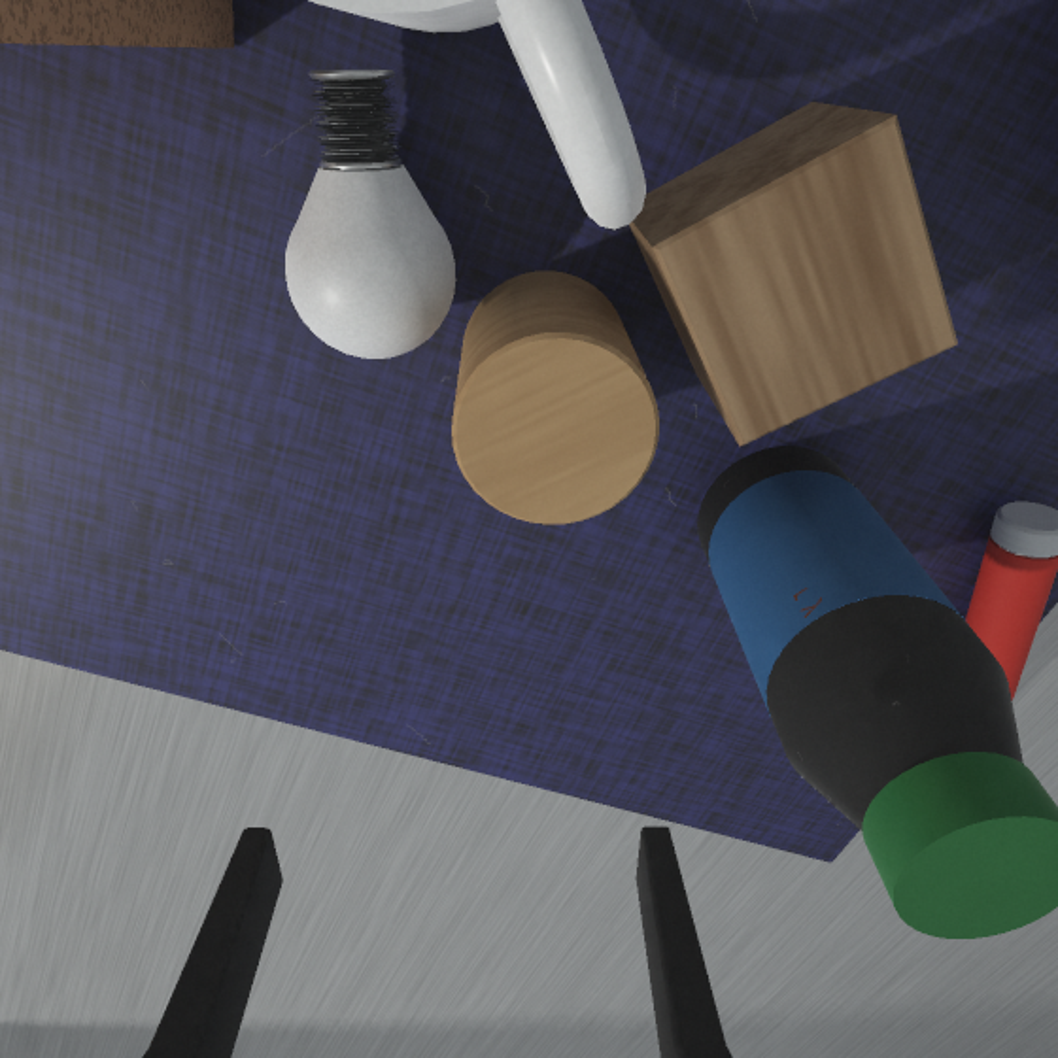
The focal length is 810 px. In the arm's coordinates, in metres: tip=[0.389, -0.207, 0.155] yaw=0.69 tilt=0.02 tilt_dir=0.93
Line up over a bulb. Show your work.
Bulb: pixel (367, 231)
Where the gripper would land: (478, 490)
Offset right in the picture ≈ -0.018 m
Offset up in the picture ≈ 0.074 m
Picture right, in the arm's axes = (cos(yaw), sin(yaw)) = (cos(0.69), sin(0.69)) = (0.771, 0.637)
Picture up, in the arm's axes = (-sin(yaw), cos(yaw)) = (-0.637, 0.771)
Move = offset right × picture right + offset up × picture up = -0.018 × (0.771, 0.637) + 0.074 × (-0.637, 0.771) = (-0.061, 0.046) m
New position = tip + move = (0.389, -0.207) + (-0.061, 0.046) = (0.328, -0.161) m
Length of the move = √((-0.061)² + 0.046²) = 0.076 m
Lined up before moving (within 0.02 m)? 0.076 ≥ 0.02, so no
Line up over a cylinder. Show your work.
Cylinder: pixel (552, 401)
Where the gripper would land: (478, 490)
Offset right in the picture ≈ 0.017 m
Offset up in the picture ≈ 0.046 m
Picture right, in the arm's axes = (cos(yaw), sin(yaw)) = (cos(0.69), sin(0.69)) = (0.771, 0.637)
Picture up, in the arm's axes = (-sin(yaw), cos(yaw)) = (-0.637, 0.771)
Move = offset right × picture right + offset up × picture up = 0.017 × (0.771, 0.637) + 0.046 × (-0.637, 0.771) = (-0.016, 0.046) m
New position = tip + move = (0.389, -0.207) + (-0.016, 0.046) = (0.373, -0.161) m
Length of the move = √((-0.016)² + 0.046²) = 0.049 m
Lined up before moving (within 0.02 m)? 0.049 ≥ 0.02, so no
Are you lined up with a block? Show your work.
Block: pixel (798, 265)
Where the gripper would land: (478, 490)
Offset right in the picture ≈ 0.062 m
Offset up in the picture ≈ 0.070 m
Picture right, in the arm's axes = (cos(yaw), sin(yaw)) = (cos(0.69), sin(0.69)) = (0.771, 0.637)
Picture up, in the arm's axes = (-sin(yaw), cos(yaw)) = (-0.637, 0.771)
Move = offset right × picture right + offset up × picture up = 0.062 × (0.771, 0.637) + 0.070 × (-0.637, 0.771) = (0.003, 0.093) m
New position = tip + move = (0.389, -0.207) + (0.003, 0.093) = (0.392, -0.114) m
Length of the move = √(0.003² + 0.093²) = 0.093 m
Lined up (within 0.02 m)? 0.093 ≥ 0.02, so no
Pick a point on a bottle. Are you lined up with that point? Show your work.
Bottle: pixel (883, 694)
Where the gripper would land: (478, 490)
Offset right in the picture ≈ 0.073 m
Offset up in the picture ≈ 0.006 m, after correcting for the viewing angle (in raw pixels, the point is below the landing spot)
Picture right, in the arm's axes = (cos(yaw), sin(yaw)) = (cos(0.69), sin(0.69)) = (0.771, 0.637)
Picture up, in the arm's axes = (-sin(yaw), cos(yaw)) = (-0.637, 0.771)
Move = offset right × picture right + offset up × picture up = 0.073 × (0.771, 0.637) + 0.006 × (-0.637, 0.771) = (0.052, 0.051) m
New position = tip + move = (0.389, -0.207) + (0.052, 0.051) = (0.441, -0.156) m
Length of the move = √(0.052² + 0.051²) = 0.073 m
Lined up (within 0.02 m)? 0.073 ≥ 0.02, so no
